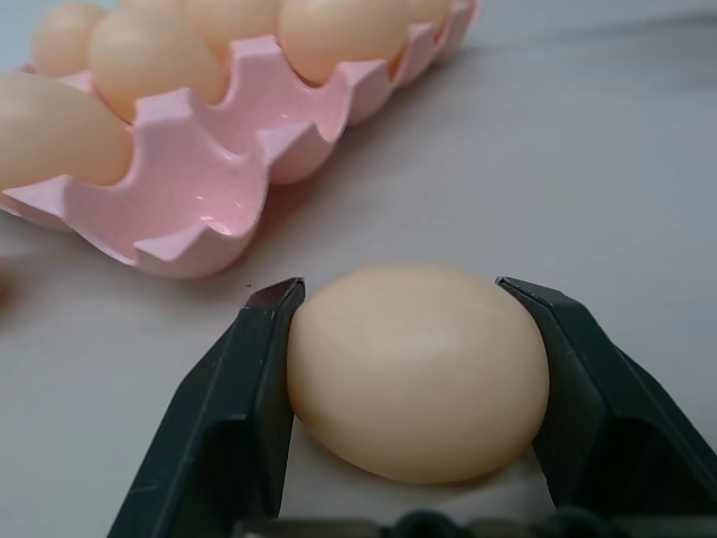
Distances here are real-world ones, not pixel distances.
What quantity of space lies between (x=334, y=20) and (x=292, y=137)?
0.06 metres

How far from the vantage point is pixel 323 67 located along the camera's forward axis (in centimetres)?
15.7

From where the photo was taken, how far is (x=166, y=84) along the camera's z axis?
0.475ft

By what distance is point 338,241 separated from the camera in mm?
138

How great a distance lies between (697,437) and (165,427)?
0.07m

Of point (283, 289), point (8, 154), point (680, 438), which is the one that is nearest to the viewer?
point (680, 438)

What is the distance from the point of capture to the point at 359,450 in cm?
7.4

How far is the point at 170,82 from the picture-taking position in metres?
0.14

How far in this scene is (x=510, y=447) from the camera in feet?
0.24

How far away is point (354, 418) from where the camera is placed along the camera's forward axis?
0.238 ft

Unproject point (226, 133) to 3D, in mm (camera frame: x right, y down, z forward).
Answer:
(-45, -47, 151)

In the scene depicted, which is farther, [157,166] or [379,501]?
[157,166]

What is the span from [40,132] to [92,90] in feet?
0.13

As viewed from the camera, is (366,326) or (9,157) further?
(9,157)

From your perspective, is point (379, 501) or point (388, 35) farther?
point (388, 35)

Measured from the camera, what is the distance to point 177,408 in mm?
65

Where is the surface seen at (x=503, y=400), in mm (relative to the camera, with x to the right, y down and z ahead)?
(23, 21, 71)

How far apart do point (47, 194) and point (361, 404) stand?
0.313 ft

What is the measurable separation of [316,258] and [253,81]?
76 mm

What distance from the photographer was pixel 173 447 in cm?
6.1

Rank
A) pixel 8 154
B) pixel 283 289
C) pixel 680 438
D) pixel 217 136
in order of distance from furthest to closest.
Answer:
pixel 217 136
pixel 8 154
pixel 283 289
pixel 680 438

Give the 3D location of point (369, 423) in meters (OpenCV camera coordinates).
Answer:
(0.002, 0.025, 0.072)

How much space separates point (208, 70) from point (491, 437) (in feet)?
0.48
